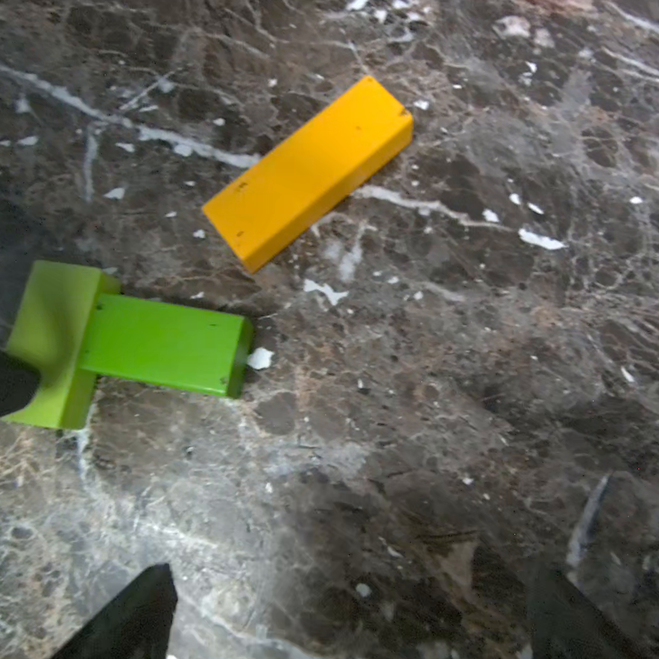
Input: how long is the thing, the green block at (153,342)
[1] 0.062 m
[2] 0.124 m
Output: 1
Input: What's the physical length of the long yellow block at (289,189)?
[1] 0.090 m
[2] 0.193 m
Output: 1
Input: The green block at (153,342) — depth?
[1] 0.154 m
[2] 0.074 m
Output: 1
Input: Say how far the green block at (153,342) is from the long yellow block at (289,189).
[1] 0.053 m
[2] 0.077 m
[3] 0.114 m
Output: 2
